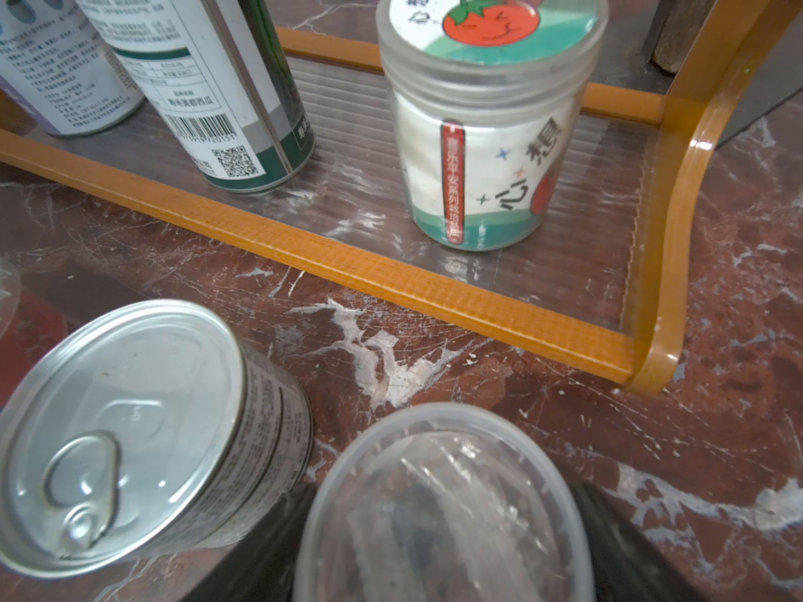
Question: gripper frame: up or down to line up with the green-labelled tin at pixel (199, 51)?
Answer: You'd move up.

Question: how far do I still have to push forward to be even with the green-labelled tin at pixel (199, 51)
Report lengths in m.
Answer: 0.116m.

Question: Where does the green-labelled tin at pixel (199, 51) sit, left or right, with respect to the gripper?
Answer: Left, no doubt.

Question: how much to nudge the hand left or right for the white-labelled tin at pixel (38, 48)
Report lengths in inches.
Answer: It's 9.5in to the left.

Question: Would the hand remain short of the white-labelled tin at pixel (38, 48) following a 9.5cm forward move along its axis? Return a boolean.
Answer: True

